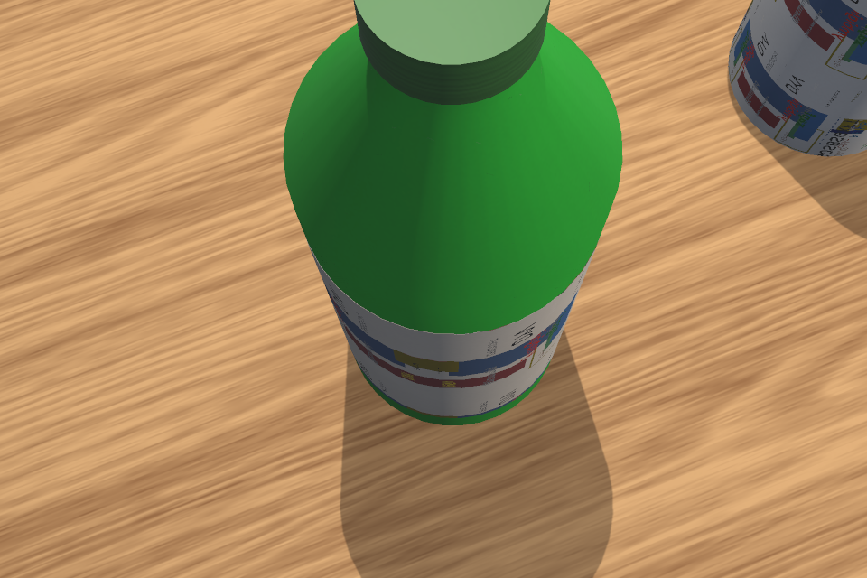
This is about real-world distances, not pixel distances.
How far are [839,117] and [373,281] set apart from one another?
19.5cm

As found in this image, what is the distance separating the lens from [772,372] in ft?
1.140

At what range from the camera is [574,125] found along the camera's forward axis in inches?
7.67

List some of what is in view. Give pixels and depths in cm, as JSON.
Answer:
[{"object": "bottle", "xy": [452, 195], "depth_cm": 18.7}]

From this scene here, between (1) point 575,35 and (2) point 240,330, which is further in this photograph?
(1) point 575,35

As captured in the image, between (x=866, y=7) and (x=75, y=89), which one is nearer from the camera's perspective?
(x=866, y=7)

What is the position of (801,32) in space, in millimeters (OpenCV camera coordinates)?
(107, -74, 311)

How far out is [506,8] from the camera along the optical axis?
0.156 meters

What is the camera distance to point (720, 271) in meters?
0.357

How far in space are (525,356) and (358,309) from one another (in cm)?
5.6

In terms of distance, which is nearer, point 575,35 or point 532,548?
point 532,548

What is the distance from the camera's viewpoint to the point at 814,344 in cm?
35.0

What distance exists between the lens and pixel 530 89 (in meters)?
0.180

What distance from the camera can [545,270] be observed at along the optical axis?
0.207 metres

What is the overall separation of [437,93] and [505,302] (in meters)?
0.058

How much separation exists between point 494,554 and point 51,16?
0.810 ft

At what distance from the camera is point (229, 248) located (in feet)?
1.191

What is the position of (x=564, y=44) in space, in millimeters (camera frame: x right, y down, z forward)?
(25, -46, 203)
